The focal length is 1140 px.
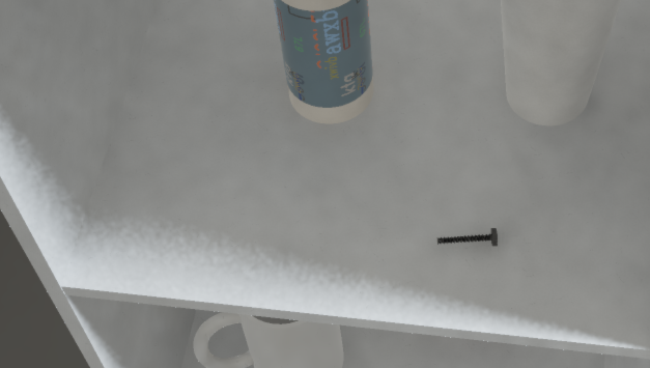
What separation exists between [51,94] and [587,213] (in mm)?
286

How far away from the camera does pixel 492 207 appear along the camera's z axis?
615 mm

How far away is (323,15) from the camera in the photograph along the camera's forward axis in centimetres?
58.1

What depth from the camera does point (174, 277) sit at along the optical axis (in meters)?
0.606

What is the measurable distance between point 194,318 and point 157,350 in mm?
91

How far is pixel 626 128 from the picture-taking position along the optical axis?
63.8cm

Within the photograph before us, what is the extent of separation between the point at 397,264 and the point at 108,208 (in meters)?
0.164

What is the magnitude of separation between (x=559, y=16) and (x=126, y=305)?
1.083ft

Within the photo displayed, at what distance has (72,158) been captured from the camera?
0.606m

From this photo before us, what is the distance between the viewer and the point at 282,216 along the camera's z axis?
2.042ft

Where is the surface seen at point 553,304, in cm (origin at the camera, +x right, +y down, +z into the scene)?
(11.6, 6.1, 57.9)

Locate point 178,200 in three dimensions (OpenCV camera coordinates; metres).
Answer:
(-0.081, 0.009, 0.633)

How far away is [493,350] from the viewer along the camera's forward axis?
2.776ft

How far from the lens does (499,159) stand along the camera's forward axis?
0.632m
